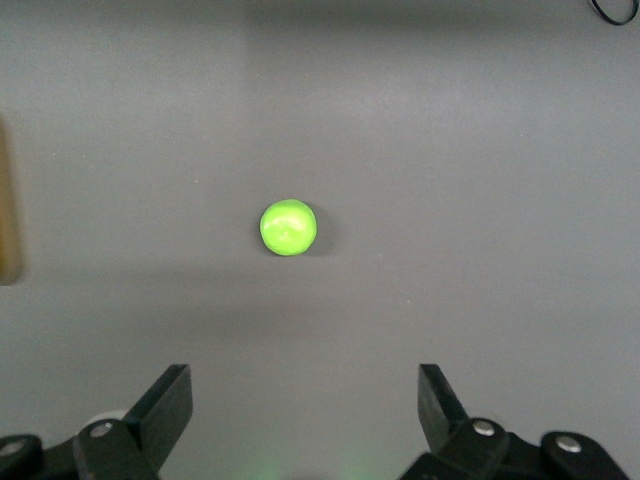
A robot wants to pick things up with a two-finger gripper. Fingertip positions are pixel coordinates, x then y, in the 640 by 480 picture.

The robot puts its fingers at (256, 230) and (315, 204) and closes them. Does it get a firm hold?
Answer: Yes

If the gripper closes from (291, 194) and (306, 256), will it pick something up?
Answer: Yes

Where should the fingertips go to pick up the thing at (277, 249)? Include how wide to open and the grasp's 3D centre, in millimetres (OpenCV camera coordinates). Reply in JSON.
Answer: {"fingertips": [[259, 212], [317, 242]], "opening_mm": 90, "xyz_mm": [-47, -20, 538]}

